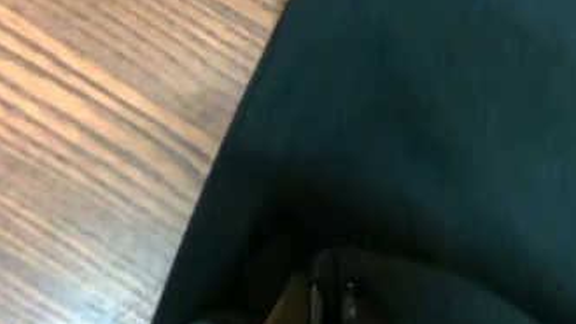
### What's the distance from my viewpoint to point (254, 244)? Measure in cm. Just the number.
19.7

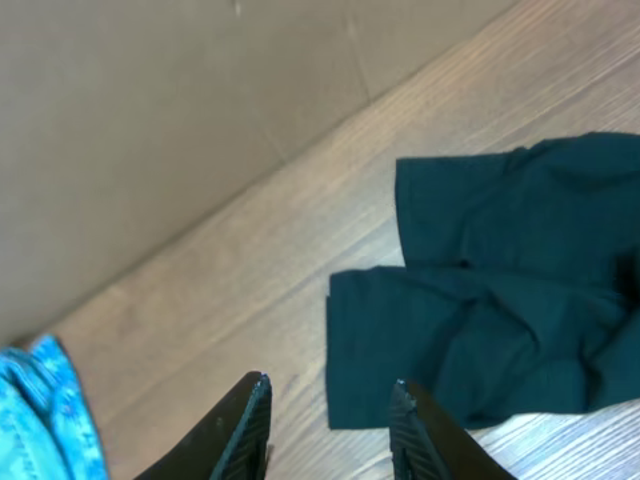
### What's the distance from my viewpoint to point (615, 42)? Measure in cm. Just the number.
53.1

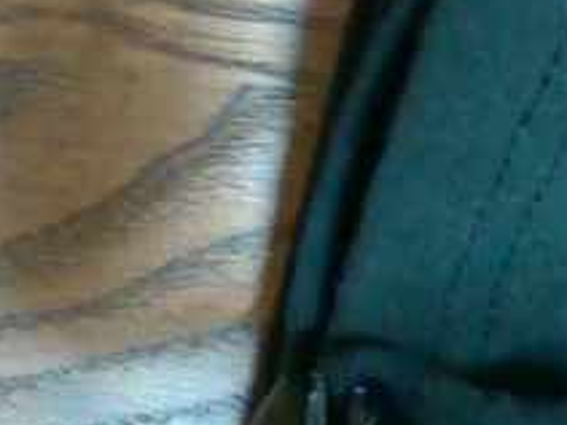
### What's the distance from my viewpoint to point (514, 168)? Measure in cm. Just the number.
10.9

